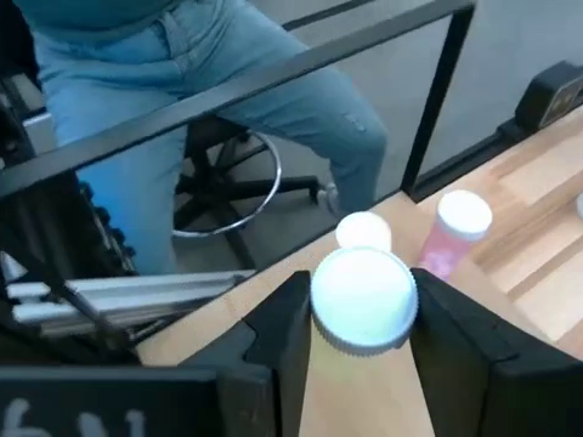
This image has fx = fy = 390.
[request] Along the viewing direction, how far away is the spot at pixel column 321, row 315 in cm?
[reply] 9
[request] is the spot at pixel column 406, row 215 behind the white-capped bottle @ column 363, row 299 depth-wise
(Y/N)
[reply] Y
[request] Compare the spot at pixel column 193, row 103 with the spot at pixel column 377, row 232: which one is closer to the camera?
[reply] spot at pixel column 193, row 103
[request] Would the spot at pixel column 447, row 63 be farther from the viewpoint than the spot at pixel column 339, row 47? (Y/N)
[reply] Y
[request] Judge whether the spot at pixel column 480, row 117 lies more than 110 centimeters away from the camera. (Y/N)
[reply] Y
[request] Any idea how far the spot at pixel column 377, row 232 is from the white-capped bottle @ column 363, row 299 in cm?
[reply] 10
[request] How long would a straight line from the spot at pixel column 193, row 103 to the spot at pixel column 321, row 315 be in cm?
[reply] 9
[request] The spot at pixel column 480, row 117 is how far from the spot at pixel column 447, row 63 in cm?
[reply] 140
